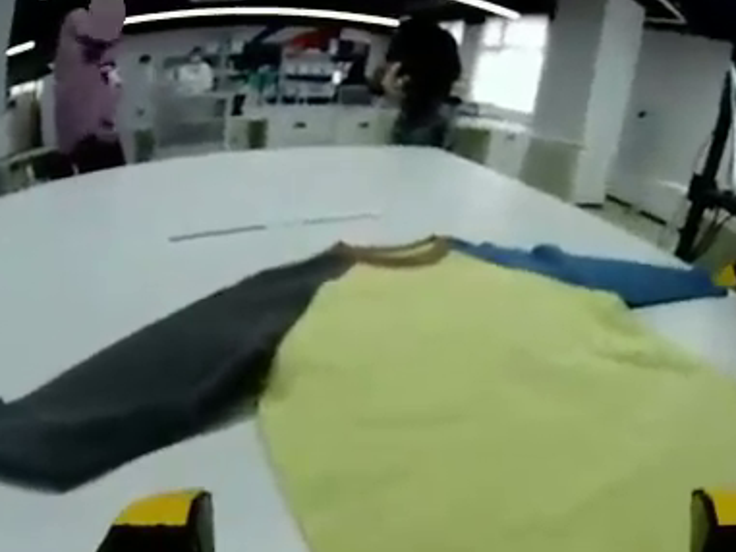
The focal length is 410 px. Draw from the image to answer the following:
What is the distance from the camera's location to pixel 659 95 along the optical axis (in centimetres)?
354.0

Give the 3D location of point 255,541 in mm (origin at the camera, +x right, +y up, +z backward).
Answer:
(-58, -118, -156)

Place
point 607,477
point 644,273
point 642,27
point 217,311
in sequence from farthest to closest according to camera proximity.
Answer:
point 642,27 > point 644,273 > point 217,311 > point 607,477

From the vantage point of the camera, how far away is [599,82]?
340.1 centimetres

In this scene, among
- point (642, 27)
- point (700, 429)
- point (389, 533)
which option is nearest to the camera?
point (389, 533)

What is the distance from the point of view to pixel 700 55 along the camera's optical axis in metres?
2.944

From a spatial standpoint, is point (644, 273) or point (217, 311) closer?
point (217, 311)

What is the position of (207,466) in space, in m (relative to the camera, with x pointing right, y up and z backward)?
(-0.091, -0.097, -0.193)

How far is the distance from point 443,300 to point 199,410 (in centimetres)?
22.5

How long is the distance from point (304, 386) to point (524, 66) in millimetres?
5586

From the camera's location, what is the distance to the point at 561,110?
12.681 feet

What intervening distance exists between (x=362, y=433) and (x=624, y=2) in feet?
16.137

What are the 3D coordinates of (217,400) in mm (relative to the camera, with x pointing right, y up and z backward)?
(-98, -74, -239)

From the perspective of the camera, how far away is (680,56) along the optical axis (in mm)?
3166

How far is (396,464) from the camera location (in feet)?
0.655

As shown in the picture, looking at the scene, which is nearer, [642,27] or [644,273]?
[644,273]

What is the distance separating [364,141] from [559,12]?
10.406 feet

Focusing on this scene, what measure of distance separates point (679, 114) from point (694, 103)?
25.1cm

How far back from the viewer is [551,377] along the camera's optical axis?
26.8 centimetres

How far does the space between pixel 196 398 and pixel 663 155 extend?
501.3 centimetres

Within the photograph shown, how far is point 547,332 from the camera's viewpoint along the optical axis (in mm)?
320

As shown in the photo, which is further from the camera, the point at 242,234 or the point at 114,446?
the point at 242,234

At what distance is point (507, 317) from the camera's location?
339mm
